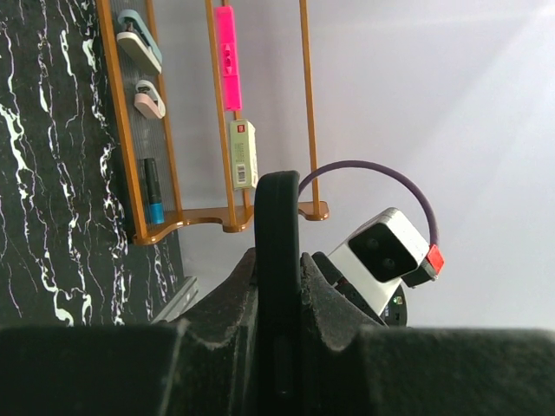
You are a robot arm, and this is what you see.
### how much behind the point at [303, 319] is the point at [546, 36]
[cm]
60.0

### how much behind the point at [164, 203] is the point at [460, 324]
[cm]
13.9

### how much behind the phone at [277, 208] is the point at [9, 215]
[cm]
24.7

### What's the depth of the point at [460, 137] in this frame in cm?
73.2

### the depth at the point at [329, 108] in cm?
74.7

### The point at [303, 319] is how far from the point at [164, 203] in cm?
63.8

### What is the true 3D distance from the phone at [277, 208] to the point at [460, 324] in cm?
86.4

